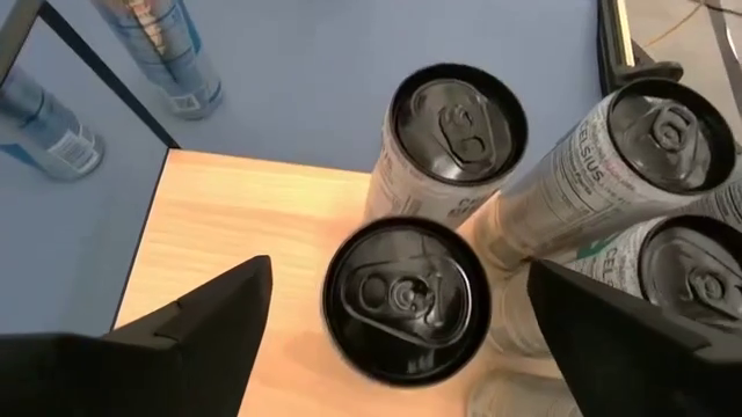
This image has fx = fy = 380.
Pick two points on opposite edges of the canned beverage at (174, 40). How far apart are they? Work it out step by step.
Physical size ≈ 5.1 cm
Endpoints: (139, 65), (194, 26)
Apparent size = √((194 - 139)² + (65 - 26)²) = 67 px
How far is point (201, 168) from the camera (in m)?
0.290
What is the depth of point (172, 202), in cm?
28.0
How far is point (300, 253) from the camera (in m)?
0.277
